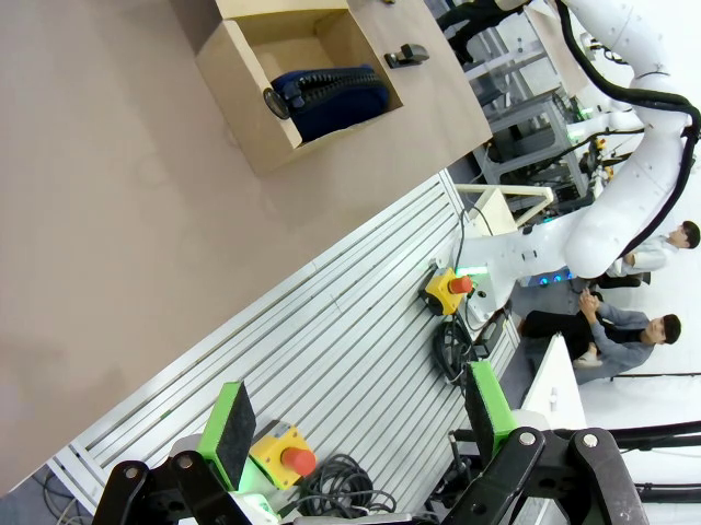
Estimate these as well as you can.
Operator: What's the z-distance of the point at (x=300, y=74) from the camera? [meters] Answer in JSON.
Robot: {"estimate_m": 0.418}
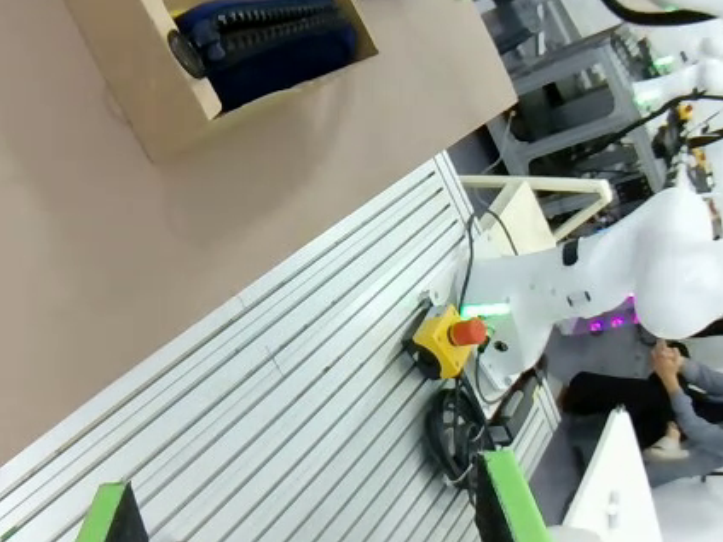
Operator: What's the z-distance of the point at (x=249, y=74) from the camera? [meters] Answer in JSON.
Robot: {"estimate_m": 0.498}
